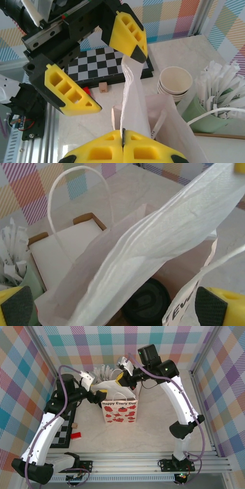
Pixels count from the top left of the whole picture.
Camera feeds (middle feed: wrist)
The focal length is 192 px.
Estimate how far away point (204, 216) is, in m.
0.100
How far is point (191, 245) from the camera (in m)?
0.109
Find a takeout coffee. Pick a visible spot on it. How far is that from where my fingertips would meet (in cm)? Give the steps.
Where the fingertips would meet: at (114, 297), depth: about 9.3 cm
Takeout coffee: at (146, 305), depth: about 33.1 cm
Ahead = object depth - fingertip depth = 33.1 - 9.3 = 23.8 cm
Right of the fingertips: about 5.9 cm
Down from the fingertips: about 10.4 cm
Distance = sqrt(ahead^2 + right^2 + down^2) = sqrt(23.8^2 + 5.9^2 + 10.4^2) = 26.6 cm
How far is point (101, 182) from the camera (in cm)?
80.1
